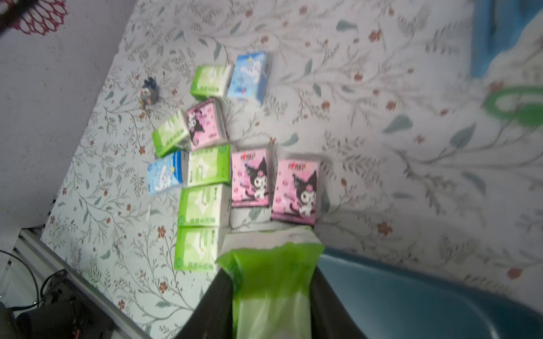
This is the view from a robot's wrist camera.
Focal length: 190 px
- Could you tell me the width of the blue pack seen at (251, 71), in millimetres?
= 56
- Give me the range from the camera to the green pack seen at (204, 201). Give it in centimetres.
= 26.5
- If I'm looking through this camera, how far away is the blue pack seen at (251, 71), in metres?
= 0.291
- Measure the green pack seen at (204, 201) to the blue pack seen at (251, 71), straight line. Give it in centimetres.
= 19.4
